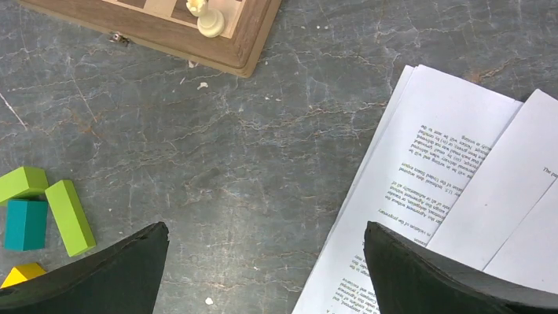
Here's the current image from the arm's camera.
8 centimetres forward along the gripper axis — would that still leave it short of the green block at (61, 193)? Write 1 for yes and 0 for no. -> 1
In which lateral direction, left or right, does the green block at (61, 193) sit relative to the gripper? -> Left.
